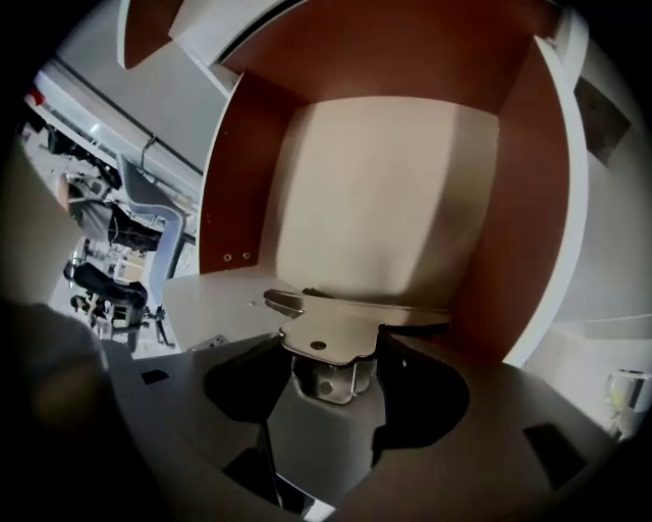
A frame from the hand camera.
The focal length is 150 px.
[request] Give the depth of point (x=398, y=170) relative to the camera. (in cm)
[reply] roughly 11.3 centimeters
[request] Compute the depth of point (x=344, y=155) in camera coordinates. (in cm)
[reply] roughly 13.6 centimeters
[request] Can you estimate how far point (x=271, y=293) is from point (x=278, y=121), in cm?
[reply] roughly 21.7 centimeters
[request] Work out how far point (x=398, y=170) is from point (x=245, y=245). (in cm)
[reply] roughly 21.1 centimeters
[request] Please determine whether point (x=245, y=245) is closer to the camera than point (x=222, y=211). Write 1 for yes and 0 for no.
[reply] 0
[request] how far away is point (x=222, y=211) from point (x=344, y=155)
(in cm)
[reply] roughly 15.7 centimeters
